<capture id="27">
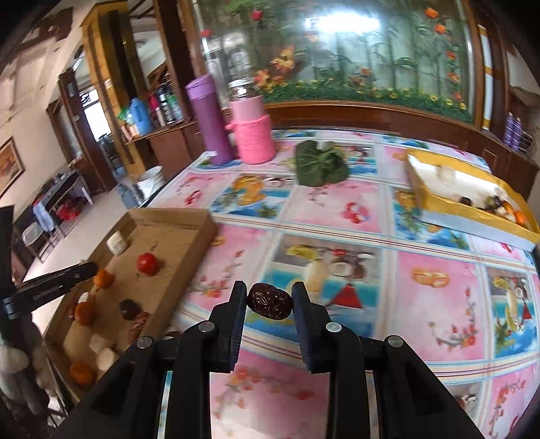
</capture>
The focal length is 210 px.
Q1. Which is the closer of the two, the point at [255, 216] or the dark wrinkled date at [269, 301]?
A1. dark wrinkled date at [269, 301]

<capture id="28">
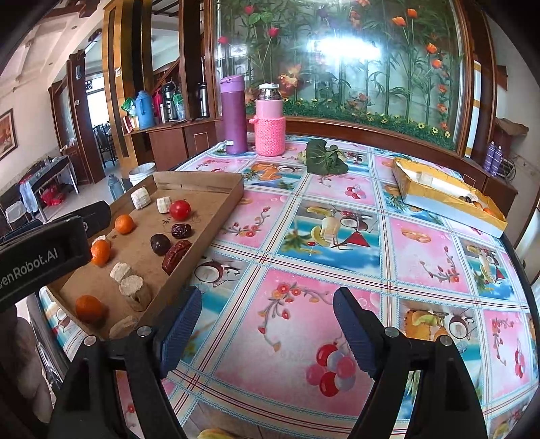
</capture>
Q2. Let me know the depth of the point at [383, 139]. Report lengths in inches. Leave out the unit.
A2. 41.5

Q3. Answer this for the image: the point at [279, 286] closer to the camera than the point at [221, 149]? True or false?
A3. True.

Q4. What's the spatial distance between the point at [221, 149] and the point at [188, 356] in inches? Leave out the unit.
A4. 21.5

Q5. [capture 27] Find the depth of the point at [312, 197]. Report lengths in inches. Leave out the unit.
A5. 12.4

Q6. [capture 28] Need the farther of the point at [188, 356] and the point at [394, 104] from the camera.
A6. point at [394, 104]

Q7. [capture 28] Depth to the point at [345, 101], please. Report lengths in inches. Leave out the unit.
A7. 42.7

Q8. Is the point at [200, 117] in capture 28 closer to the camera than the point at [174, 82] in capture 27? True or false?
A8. False.

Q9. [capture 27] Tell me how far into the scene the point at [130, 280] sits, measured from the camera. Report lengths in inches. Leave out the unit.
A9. 9.8

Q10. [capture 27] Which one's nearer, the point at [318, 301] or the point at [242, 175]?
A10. point at [318, 301]

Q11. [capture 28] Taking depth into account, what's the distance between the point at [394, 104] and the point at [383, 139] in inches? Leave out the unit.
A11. 11.2

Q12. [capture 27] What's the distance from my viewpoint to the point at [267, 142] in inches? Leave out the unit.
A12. 16.1

